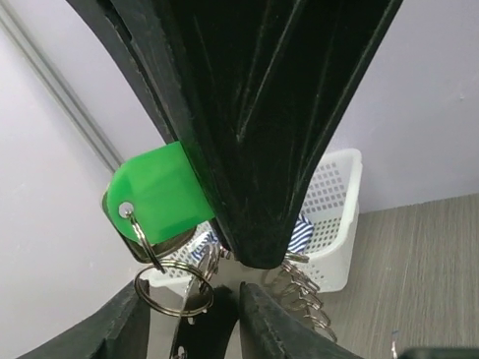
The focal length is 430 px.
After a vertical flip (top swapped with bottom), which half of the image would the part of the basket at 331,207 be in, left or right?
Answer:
right
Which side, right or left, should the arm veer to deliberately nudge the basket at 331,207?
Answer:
right
